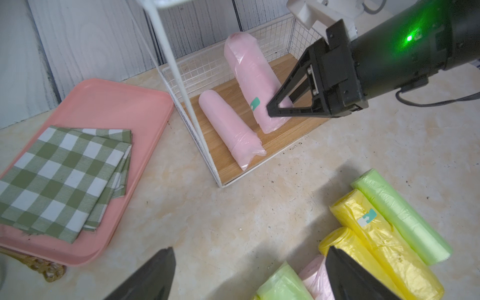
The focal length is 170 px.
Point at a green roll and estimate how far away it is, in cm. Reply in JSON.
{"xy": [427, 243], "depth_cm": 21.4}
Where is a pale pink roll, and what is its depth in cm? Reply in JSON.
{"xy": [259, 82], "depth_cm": 21.1}
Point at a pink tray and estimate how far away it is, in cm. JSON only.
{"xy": [102, 103], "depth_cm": 34.0}
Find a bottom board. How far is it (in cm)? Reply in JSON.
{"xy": [299, 126], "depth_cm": 32.0}
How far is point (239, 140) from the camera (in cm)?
25.4
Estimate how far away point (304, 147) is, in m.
0.313
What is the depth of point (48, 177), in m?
0.266
